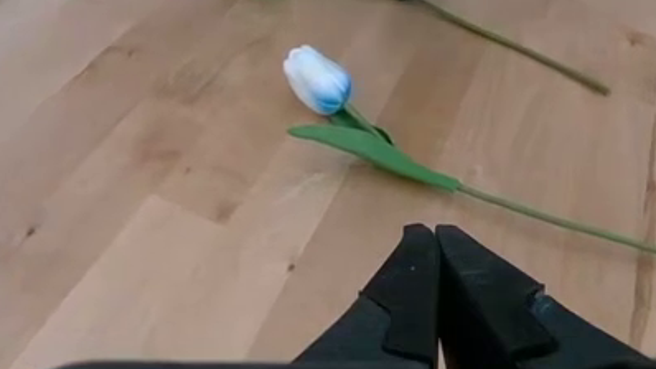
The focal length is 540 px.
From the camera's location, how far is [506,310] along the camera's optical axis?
0.221 feet

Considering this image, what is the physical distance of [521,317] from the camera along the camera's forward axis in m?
0.07

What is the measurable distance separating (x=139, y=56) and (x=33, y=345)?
0.638 ft

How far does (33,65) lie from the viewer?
0.36 metres

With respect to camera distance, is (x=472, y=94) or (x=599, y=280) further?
(x=472, y=94)

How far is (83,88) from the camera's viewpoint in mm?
355

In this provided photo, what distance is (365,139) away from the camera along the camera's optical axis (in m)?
0.33

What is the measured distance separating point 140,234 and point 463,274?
0.25m

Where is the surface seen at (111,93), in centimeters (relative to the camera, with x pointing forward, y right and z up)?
(35.5, -13.8, 5.9)

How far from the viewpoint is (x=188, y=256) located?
29.8cm

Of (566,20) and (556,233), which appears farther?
(566,20)

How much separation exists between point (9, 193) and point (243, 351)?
0.16 metres

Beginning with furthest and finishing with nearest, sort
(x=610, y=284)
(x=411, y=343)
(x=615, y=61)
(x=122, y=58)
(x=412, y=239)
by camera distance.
(x=615, y=61) → (x=122, y=58) → (x=610, y=284) → (x=412, y=239) → (x=411, y=343)

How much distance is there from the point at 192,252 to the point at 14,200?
0.10m

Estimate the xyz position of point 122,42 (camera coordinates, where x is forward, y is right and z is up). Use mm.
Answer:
(380, -141, 99)

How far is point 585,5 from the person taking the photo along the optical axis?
1.491ft

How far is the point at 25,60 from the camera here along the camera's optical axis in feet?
1.20

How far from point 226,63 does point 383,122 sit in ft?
0.39

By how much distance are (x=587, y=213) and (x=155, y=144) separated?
27.6 centimetres

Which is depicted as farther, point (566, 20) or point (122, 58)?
point (566, 20)

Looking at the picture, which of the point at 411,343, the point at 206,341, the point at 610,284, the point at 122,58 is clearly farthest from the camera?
the point at 122,58

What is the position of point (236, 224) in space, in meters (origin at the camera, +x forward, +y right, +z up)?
(0.310, -0.051, -0.023)

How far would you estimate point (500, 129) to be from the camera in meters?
0.36
